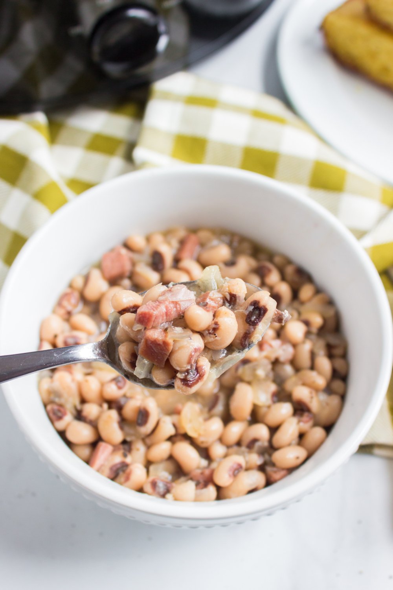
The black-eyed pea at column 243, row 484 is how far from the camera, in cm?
I'd say 29.8 cm.
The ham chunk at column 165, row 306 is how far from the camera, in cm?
I'd say 26.8 cm.
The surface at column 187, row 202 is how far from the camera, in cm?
I'd say 33.9 cm.
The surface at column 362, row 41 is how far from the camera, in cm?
I'd say 38.4 cm.
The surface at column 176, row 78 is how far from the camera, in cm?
I'd say 39.3 cm.
